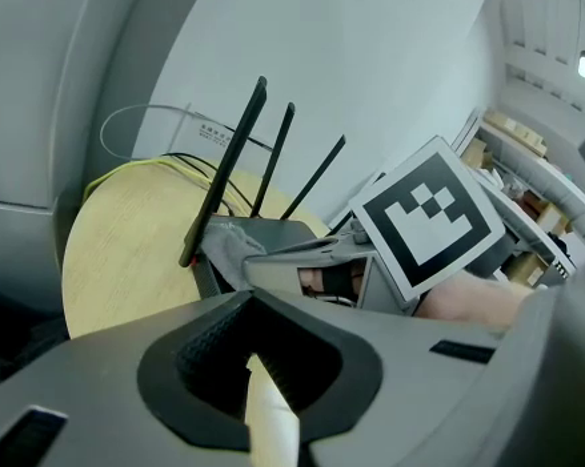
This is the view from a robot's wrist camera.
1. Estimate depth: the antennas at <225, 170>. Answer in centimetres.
15.6 centimetres
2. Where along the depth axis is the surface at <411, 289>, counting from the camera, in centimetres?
10.1 centimetres
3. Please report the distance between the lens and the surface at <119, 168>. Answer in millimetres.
237 millimetres
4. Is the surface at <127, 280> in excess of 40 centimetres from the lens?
nope
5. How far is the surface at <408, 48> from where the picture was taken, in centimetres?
49.7 centimetres
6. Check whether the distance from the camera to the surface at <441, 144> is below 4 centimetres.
nope
